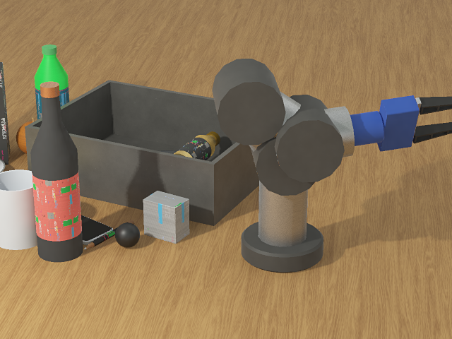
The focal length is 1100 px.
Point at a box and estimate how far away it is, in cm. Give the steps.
Pixel: (166, 217)
Endpoints: (166, 193), (166, 240)
Span in pixels = 240 − 193 = 47 px
Actual span ≈ 8.2 cm
Depth = focal length × actual span / span in pixels = 1100 × 8.2 / 47 = 191.9 cm
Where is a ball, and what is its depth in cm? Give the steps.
Pixel: (127, 234)
Endpoints: (127, 222), (127, 247)
Span in pixels = 247 − 222 = 25 px
Actual span ≈ 4.2 cm
Depth = focal length × actual span / span in pixels = 1100 × 4.2 / 25 = 184.8 cm
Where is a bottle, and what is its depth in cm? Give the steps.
Pixel: (56, 183)
Endpoints: (49, 82), (60, 261)
Span in pixels = √((60 − 49)² + (261 − 82)²) = 179 px
Actual span ≈ 30.6 cm
Depth = focal length × actual span / span in pixels = 1100 × 30.6 / 179 = 188.0 cm
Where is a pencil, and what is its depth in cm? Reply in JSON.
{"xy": [104, 237], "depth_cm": 190.1}
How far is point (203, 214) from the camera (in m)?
1.962
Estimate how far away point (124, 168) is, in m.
2.003
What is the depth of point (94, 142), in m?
2.012
